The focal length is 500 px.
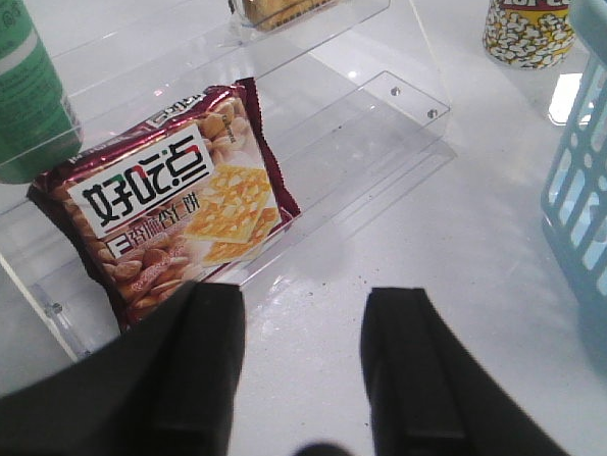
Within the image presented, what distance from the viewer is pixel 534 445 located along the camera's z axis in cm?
7.0

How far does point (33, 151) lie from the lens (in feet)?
0.916

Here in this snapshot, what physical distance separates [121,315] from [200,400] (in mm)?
270

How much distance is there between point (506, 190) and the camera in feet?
1.370

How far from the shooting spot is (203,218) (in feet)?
1.067

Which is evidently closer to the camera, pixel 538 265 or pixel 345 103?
pixel 538 265

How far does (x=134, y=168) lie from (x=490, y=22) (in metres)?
0.408

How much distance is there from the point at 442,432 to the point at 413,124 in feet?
1.401

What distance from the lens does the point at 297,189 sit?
1.400 ft

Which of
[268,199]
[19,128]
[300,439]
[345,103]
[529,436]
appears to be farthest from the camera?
[345,103]

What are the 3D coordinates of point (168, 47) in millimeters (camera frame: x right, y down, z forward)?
(-152, -203, 558)

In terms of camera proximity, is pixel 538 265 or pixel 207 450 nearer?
pixel 207 450

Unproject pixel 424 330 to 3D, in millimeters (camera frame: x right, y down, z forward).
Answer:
(24, 20, 99)

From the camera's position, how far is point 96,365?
0.080 m

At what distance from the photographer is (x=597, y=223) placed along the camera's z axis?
31.5 centimetres

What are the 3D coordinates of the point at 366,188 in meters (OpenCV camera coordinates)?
(0.054, -0.034, 0.425)

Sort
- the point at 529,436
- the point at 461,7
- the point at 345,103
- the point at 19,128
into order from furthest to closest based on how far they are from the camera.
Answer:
the point at 461,7, the point at 345,103, the point at 19,128, the point at 529,436

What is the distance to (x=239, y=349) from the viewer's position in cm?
10.5

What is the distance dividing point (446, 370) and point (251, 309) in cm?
28.3

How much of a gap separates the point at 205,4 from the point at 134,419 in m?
0.627

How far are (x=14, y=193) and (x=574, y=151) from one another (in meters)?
0.345

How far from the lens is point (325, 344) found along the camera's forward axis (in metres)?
0.343

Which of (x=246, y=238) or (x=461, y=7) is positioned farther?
(x=461, y=7)
